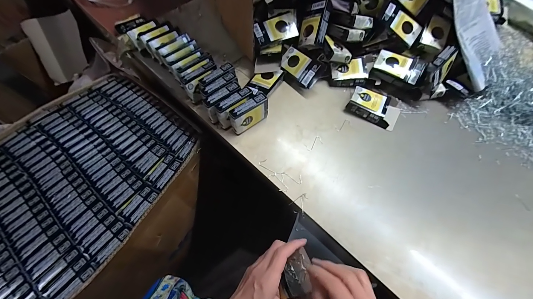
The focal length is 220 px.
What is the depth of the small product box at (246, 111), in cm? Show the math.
Edges: (231, 125), (268, 102)
True span ≈ 7.9 cm
Span in the image = √((268 - 231)² + (125 - 102)²) = 44 px
Distance from the camera = focal length × true span / span in the image = 220 × 7.9 / 44 = 39.5 cm
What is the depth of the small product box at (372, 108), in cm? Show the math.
Edges: (352, 95), (398, 117)
True span ≈ 10.1 cm
Span in the image = √((398 - 352)² + (117 - 95)²) = 51 px
Distance from the camera = focal length × true span / span in the image = 220 × 10.1 / 51 = 43.6 cm
